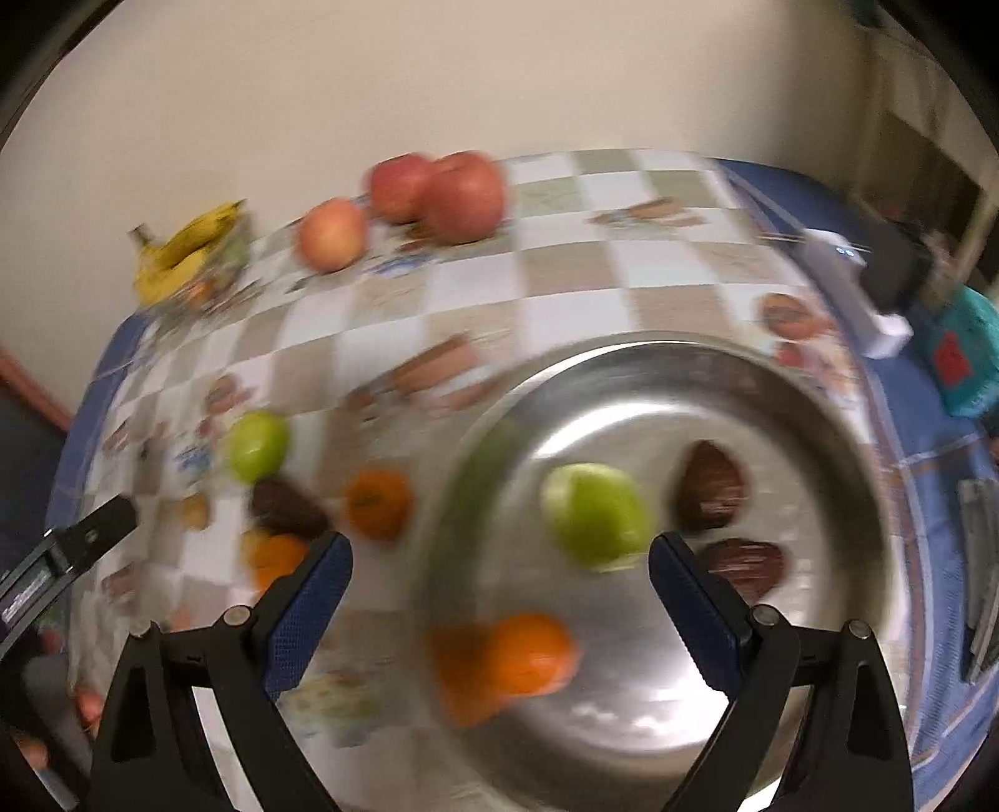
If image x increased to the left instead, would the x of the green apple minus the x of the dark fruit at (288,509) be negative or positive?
Negative
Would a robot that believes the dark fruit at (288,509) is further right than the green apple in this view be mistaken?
Yes
